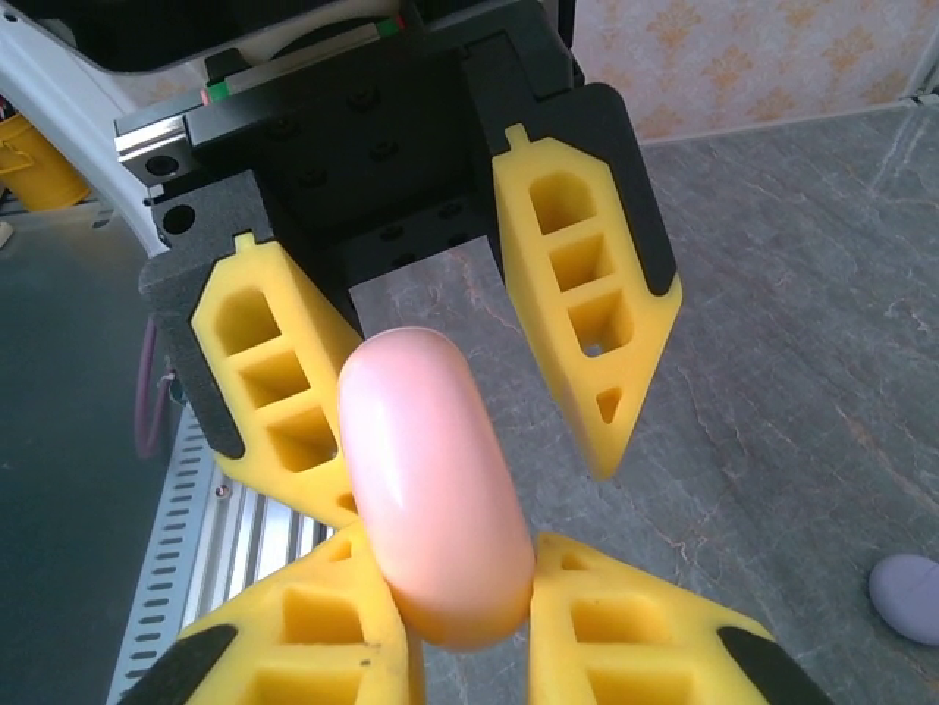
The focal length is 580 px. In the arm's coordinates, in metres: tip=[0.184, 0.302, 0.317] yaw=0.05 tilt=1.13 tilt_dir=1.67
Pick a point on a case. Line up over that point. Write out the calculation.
Case: pixel (433, 485)
Going straight down, the gripper lands at: (477, 563)
Gap right in the image ≈ -0.003 m
Gap up in the image ≈ 0.001 m
Image right, in the arm's axes = (cos(yaw), sin(yaw)) = (cos(0.05), sin(0.05)) = (0.999, 0.050)
Image up, in the arm's axes = (-sin(yaw), cos(yaw)) = (-0.050, 0.999)
Move = gap right · image right + gap up · image up = -0.003 · (0.999, 0.050) + 0.001 · (-0.050, 0.999) = (-0.003, 0.001) m
New position = tip + move = (0.184, 0.302) + (-0.003, 0.001) = (0.181, 0.303) m
Distance to move = √((-0.003)² + 0.001²) = 0.003 m
Lined up to begin with (within 0.02 m)? 0.003 < 0.02, so yes
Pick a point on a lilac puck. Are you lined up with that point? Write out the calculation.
Lilac puck: pixel (910, 595)
Going straight down, the gripper lands at: (477, 563)
Gap right in the image ≈ 0.226 m
Gap up in the image ≈ 0.065 m (measured parallel to the ground, though from here the point appears below the landing spot)
Image right, in the arm's axes = (cos(yaw), sin(yaw)) = (cos(0.05), sin(0.05)) = (0.999, 0.050)
Image up, in the arm's axes = (-sin(yaw), cos(yaw)) = (-0.050, 0.999)
Move = gap right · image right + gap up · image up = 0.226 · (0.999, 0.050) + 0.065 · (-0.050, 0.999) = (0.223, 0.076) m
New position = tip + move = (0.184, 0.302) + (0.223, 0.076) = (0.407, 0.378) m
Distance to move = √(0.223² + 0.076²) = 0.236 m
Lined up (within 0.02 m)? 0.236 ≥ 0.02, so no
